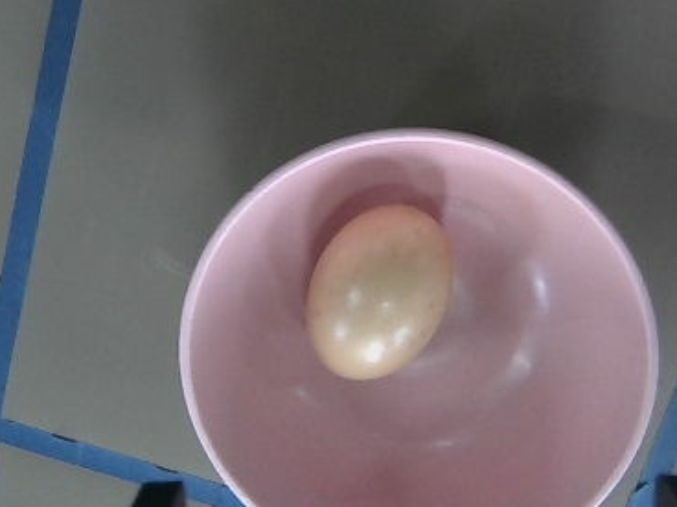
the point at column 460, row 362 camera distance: 28.9cm
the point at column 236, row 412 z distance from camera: 26.4cm
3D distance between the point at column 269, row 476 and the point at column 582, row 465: 9.4cm
